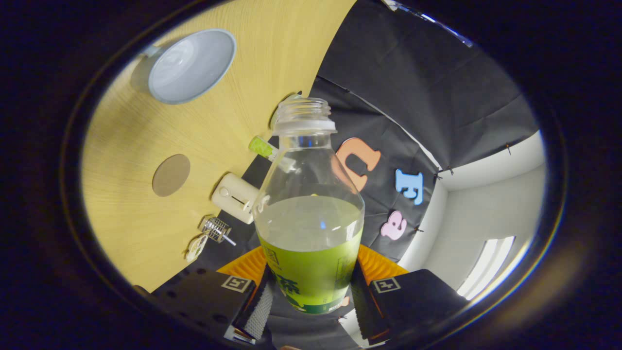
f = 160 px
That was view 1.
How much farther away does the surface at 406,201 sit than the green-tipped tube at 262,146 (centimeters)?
about 48.7 centimetres
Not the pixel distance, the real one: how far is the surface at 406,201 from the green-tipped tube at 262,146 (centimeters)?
about 106.2 centimetres
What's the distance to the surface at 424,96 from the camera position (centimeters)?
about 66.2 centimetres
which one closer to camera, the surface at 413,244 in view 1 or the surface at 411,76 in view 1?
the surface at 411,76 in view 1
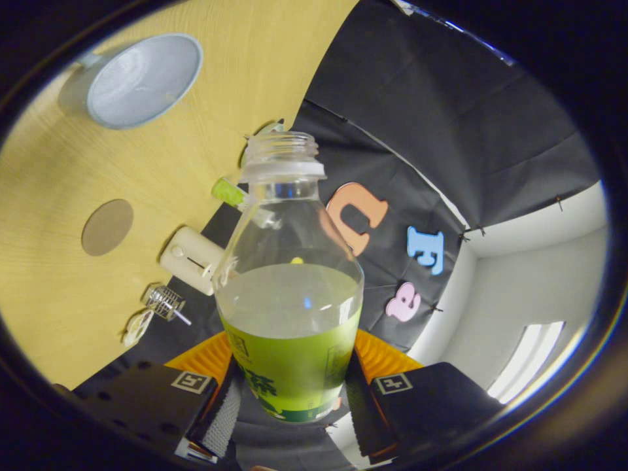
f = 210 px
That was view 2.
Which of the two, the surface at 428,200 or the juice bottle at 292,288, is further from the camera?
the surface at 428,200
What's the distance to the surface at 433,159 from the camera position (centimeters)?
about 93.6 centimetres
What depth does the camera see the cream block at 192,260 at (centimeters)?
about 46.6 centimetres
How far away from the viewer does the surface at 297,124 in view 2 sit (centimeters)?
about 86.7 centimetres
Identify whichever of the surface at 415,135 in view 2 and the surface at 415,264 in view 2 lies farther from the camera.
the surface at 415,264 in view 2
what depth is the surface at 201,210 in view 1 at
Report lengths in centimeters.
about 55.3 centimetres
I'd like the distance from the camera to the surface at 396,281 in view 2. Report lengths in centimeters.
about 100.6 centimetres
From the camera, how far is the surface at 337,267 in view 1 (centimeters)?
about 7.6 centimetres
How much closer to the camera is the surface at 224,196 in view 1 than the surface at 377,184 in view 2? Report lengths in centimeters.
52.6 centimetres
